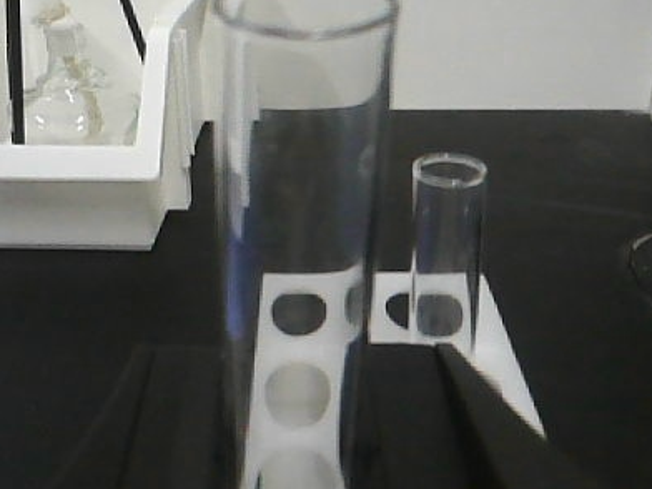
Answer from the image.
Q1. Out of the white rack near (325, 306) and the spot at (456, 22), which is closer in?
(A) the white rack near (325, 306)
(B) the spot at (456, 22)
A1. A

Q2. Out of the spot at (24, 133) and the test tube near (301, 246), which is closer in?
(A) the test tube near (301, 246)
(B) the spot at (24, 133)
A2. A

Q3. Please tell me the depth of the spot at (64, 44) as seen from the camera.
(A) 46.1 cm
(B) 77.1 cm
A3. A

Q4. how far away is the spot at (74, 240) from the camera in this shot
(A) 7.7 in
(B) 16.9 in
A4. B

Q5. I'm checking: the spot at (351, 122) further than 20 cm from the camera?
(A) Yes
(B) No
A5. B

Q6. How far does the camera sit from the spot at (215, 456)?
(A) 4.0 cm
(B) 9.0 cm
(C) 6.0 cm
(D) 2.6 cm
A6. B

